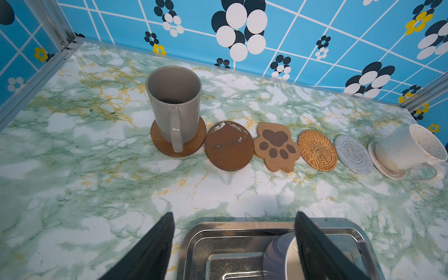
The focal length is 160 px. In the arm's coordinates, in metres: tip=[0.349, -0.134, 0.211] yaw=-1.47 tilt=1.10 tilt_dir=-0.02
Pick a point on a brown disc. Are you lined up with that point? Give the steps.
Brown disc: at (229, 141)
Spot straight below the gripper: (202, 239)
Error right in the image ≈ 0.039 m
Error up in the image ≈ 0.168 m
Image right, in the arm's axes = (cos(yaw), sin(yaw)) = (cos(-1.47), sin(-1.47)) = (0.101, -0.995)
Image up, in the arm's axes = (-sin(yaw), cos(yaw)) = (0.995, 0.101)
Move = error right × image right + error up × image up = 0.039 × (0.101, -0.995) + 0.168 × (0.995, 0.101) = (0.171, -0.022) m
Goal = tip + move = (0.349, -0.134) + (0.171, -0.022) = (0.520, -0.156) m
Length of the move = √(0.171² + (-0.022)²) = 0.172 m
Lined up (within 0.02 m)? 0.172 ≥ 0.02, so no
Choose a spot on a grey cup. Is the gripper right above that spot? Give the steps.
Grey cup: at (173, 83)
Spot straight below the gripper: (202, 239)
Error right in the image ≈ -0.082 m
Error up in the image ≈ 0.209 m
Image right, in the arm's axes = (cos(yaw), sin(yaw)) = (cos(-1.47), sin(-1.47)) = (0.101, -0.995)
Image up, in the arm's axes = (-sin(yaw), cos(yaw)) = (0.995, 0.101)
Move = error right × image right + error up × image up = -0.082 × (0.101, -0.995) + 0.209 × (0.995, 0.101) = (0.200, 0.103) m
Goal = tip + move = (0.349, -0.134) + (0.200, 0.103) = (0.549, -0.031) m
Length of the move = √(0.200² + 0.103²) = 0.225 m
Lined up (within 0.02 m)? 0.225 ≥ 0.02, so no
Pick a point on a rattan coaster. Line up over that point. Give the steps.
Rattan coaster: at (319, 154)
Spot straight below the gripper: (202, 239)
Error right in the image ≈ 0.268 m
Error up in the image ≈ 0.166 m
Image right, in the arm's axes = (cos(yaw), sin(yaw)) = (cos(-1.47), sin(-1.47)) = (0.101, -0.995)
Image up, in the arm's axes = (-sin(yaw), cos(yaw)) = (0.995, 0.101)
Move = error right × image right + error up × image up = 0.268 × (0.101, -0.995) + 0.166 × (0.995, 0.101) = (0.192, -0.250) m
Goal = tip + move = (0.349, -0.134) + (0.192, -0.250) = (0.541, -0.384) m
Length of the move = √(0.192² + (-0.250)²) = 0.315 m
Lined up before moving (within 0.02 m)? 0.315 ≥ 0.02, so no
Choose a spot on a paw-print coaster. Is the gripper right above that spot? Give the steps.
Paw-print coaster: at (276, 149)
Spot straight below the gripper: (202, 239)
Error right in the image ≈ 0.150 m
Error up in the image ≈ 0.166 m
Image right, in the arm's axes = (cos(yaw), sin(yaw)) = (cos(-1.47), sin(-1.47)) = (0.101, -0.995)
Image up, in the arm's axes = (-sin(yaw), cos(yaw)) = (0.995, 0.101)
Move = error right × image right + error up × image up = 0.150 × (0.101, -0.995) + 0.166 × (0.995, 0.101) = (0.180, -0.132) m
Goal = tip + move = (0.349, -0.134) + (0.180, -0.132) = (0.529, -0.266) m
Length of the move = √(0.180² + (-0.132)²) = 0.223 m
Lined up (within 0.02 m)? 0.223 ≥ 0.02, so no
